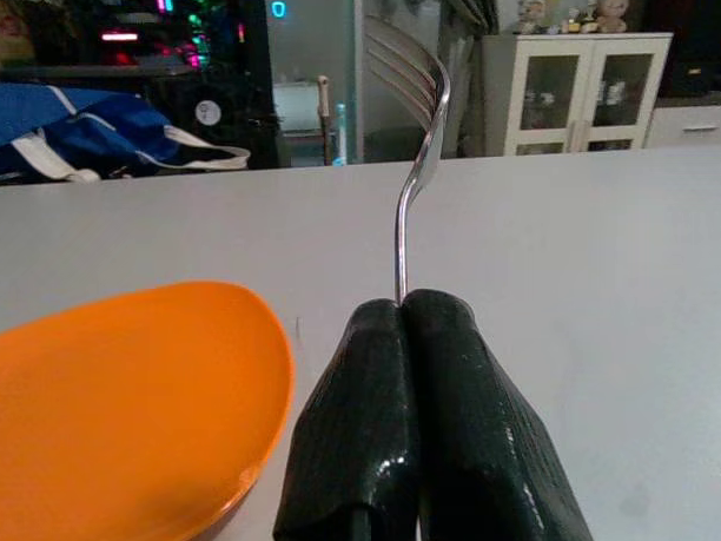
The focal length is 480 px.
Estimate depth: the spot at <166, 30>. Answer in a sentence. It's about 1123 mm away.
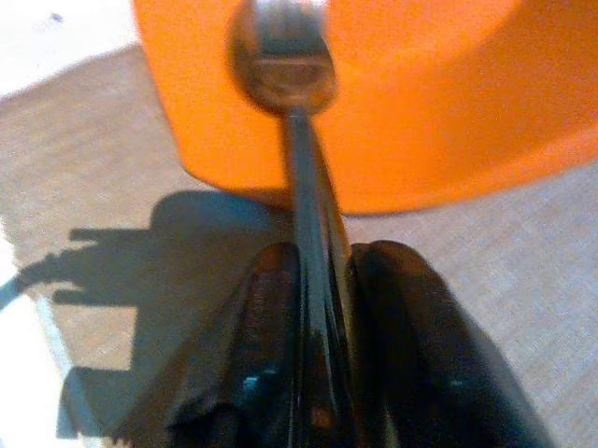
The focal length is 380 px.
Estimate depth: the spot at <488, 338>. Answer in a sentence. It's about 64 mm away.
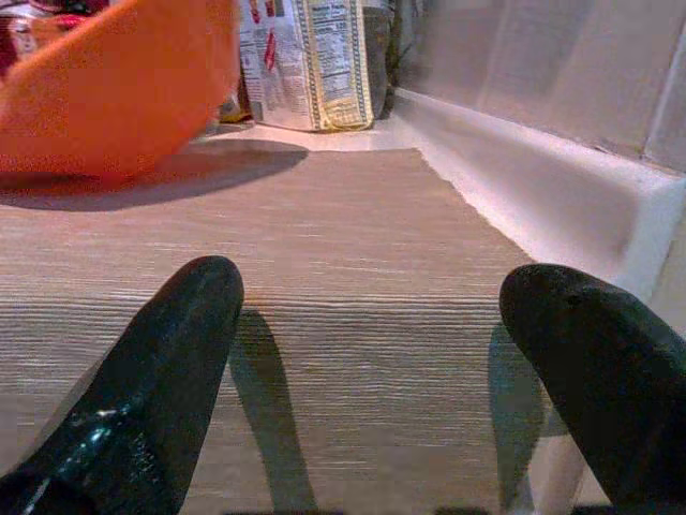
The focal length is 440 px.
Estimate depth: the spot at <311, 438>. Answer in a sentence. It's about 138 mm away.
